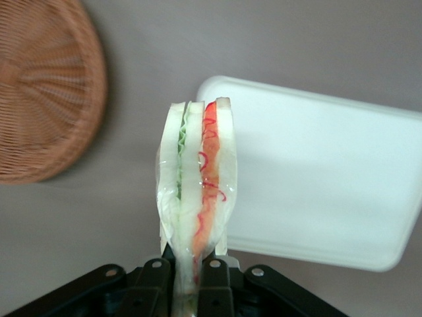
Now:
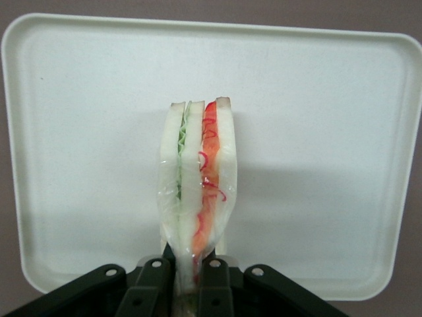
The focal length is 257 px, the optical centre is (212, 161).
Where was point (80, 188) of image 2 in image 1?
hidden
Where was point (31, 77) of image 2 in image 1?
hidden
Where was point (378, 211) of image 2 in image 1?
[399, 220]
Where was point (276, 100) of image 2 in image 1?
[353, 146]
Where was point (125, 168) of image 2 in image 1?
[254, 173]
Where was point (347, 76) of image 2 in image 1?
[399, 137]
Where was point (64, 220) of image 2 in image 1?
hidden
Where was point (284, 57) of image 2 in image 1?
[364, 122]
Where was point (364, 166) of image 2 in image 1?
[397, 192]
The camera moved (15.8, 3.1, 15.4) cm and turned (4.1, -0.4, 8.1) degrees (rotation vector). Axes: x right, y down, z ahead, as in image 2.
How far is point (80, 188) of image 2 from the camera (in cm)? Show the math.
Match in image 1: hidden, so can't triangulate
Depth: about 25.1 cm
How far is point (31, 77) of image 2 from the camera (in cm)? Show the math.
Match in image 1: hidden, so can't triangulate
Depth: about 23.2 cm
